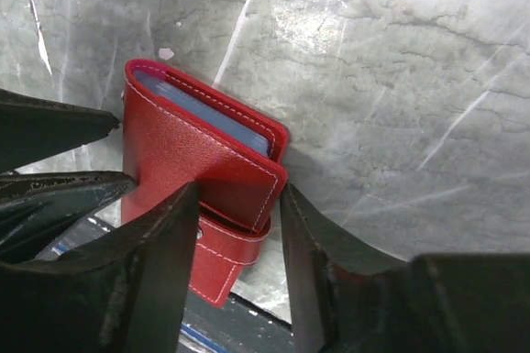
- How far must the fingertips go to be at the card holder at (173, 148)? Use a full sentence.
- Measured from the fingertips, the card holder at (173, 148) is 3.2 centimeters away.
